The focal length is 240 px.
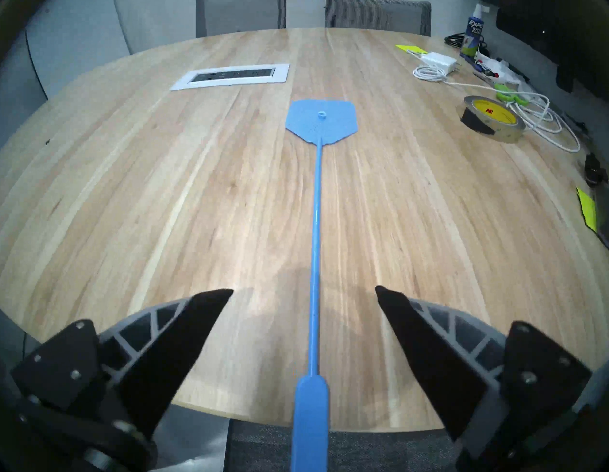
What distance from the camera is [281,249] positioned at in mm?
209

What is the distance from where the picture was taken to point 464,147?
29.9cm

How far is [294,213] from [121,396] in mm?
200

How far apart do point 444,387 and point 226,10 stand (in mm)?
1389

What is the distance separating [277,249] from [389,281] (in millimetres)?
99

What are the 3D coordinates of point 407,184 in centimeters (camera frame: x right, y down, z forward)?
(11.6, -5.8, 25.6)

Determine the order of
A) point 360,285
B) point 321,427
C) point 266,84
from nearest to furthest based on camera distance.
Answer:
point 321,427 → point 360,285 → point 266,84

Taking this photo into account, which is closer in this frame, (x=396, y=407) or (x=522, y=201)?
(x=396, y=407)

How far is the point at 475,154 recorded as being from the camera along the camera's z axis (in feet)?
0.952

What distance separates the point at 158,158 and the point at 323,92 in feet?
0.978

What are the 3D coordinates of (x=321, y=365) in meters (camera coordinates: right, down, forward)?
(0.012, 0.088, 0.154)

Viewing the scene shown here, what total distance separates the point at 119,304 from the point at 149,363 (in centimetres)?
16.4

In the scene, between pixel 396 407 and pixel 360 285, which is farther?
pixel 360 285

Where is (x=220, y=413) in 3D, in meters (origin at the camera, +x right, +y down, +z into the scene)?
(-0.054, 0.115, 0.137)

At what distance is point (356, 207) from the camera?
23.7 centimetres

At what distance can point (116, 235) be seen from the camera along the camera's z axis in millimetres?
222

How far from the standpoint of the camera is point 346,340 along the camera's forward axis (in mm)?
164

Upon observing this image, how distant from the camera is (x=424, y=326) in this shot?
0.248 feet

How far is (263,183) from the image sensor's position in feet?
0.853

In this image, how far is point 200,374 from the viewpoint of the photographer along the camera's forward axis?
0.494 feet

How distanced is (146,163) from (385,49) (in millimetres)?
694

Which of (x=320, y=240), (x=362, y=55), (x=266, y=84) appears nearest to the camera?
(x=320, y=240)
